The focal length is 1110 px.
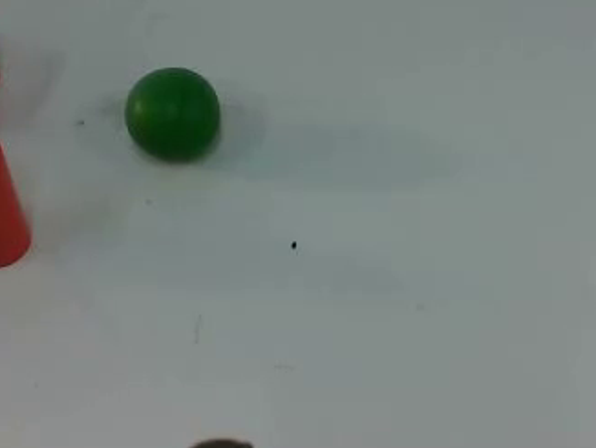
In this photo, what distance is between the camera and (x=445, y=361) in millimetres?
456

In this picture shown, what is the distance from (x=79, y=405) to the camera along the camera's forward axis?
44.7 centimetres

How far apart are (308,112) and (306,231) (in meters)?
0.076

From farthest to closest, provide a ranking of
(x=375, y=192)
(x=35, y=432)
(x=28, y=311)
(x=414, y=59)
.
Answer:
1. (x=414, y=59)
2. (x=375, y=192)
3. (x=28, y=311)
4. (x=35, y=432)

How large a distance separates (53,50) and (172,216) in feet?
0.442

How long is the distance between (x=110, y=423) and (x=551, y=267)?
0.199 meters

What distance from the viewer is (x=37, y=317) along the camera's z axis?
0.475 meters

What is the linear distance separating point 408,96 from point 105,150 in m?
0.152

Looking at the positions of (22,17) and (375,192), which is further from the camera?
(22,17)

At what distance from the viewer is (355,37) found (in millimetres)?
584

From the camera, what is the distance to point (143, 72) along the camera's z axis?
22.46 inches

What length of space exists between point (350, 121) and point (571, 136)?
10.6 cm

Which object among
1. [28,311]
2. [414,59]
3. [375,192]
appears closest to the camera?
[28,311]

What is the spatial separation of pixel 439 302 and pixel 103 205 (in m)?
0.161

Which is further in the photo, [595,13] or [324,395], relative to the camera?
[595,13]

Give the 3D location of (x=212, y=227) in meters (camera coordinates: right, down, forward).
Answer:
(-0.039, 0.002, 0.504)

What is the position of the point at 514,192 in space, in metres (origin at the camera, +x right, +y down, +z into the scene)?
(0.100, -0.014, 0.513)

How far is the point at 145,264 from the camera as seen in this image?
49.2cm

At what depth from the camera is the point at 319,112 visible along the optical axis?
0.550m

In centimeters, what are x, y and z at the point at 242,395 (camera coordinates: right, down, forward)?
(-2.2, 6.9, 44.8)

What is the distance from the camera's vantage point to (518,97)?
1.813ft

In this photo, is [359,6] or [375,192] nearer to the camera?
[375,192]

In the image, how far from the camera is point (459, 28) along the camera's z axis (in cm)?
58.6
